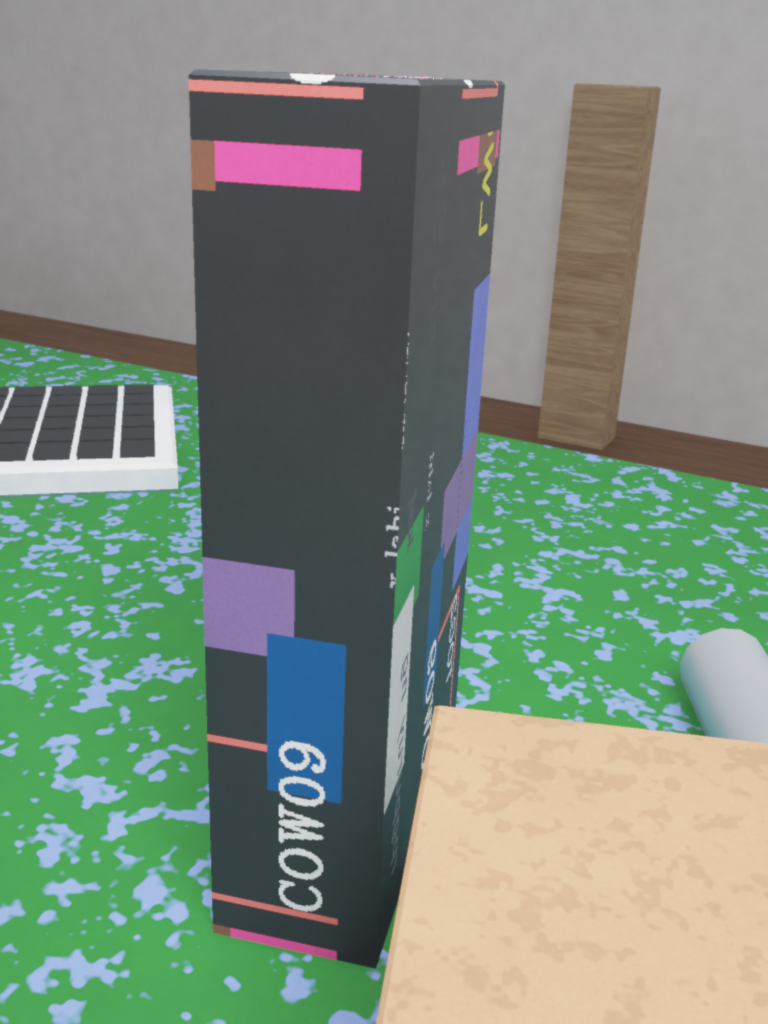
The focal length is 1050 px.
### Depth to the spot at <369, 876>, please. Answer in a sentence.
The distance between the lens and the spot at <369, 876> is 221 millimeters.

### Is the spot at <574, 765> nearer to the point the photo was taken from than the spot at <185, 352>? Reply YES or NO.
YES.

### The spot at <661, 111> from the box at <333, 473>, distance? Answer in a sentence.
The spot at <661, 111> and the box at <333, 473> sit about 2773 millimeters from each other.

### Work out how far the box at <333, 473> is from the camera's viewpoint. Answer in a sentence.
From the lens, the box at <333, 473> is about 189 millimeters away.

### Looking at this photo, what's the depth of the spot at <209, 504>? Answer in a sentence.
The estimated depth of the spot at <209, 504> from the camera is 197 millimeters.

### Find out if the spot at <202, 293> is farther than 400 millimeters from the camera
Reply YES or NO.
NO.

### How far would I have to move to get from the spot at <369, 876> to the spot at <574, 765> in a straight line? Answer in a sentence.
Between the spot at <369, 876> and the spot at <574, 765>, the distance is 72 millimeters.

